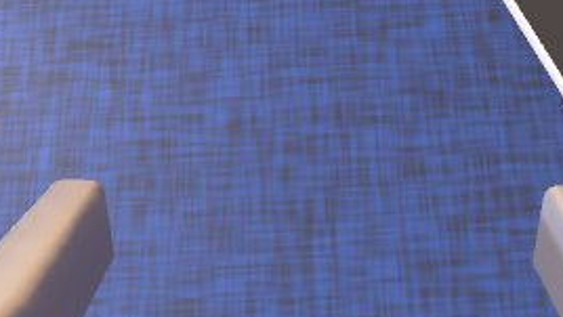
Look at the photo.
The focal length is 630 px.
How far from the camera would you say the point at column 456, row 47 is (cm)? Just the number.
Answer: 31.3
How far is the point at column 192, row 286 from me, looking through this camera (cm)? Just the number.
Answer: 30.3
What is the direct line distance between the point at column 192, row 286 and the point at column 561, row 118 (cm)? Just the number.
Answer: 19.6
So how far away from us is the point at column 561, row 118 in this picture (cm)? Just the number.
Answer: 29.9
